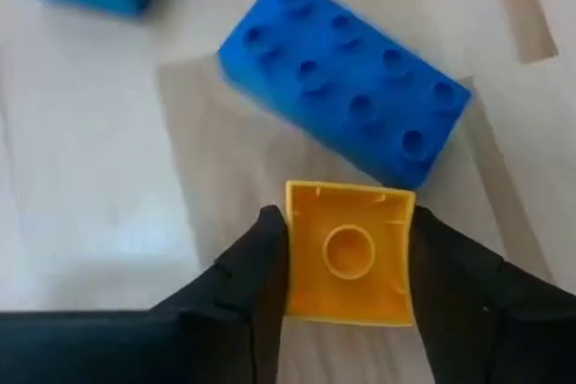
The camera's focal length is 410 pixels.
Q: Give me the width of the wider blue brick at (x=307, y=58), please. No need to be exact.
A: 3 cm
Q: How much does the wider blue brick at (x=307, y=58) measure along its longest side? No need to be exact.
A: 6 cm
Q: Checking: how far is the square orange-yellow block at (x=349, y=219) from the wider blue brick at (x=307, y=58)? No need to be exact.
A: 4 cm
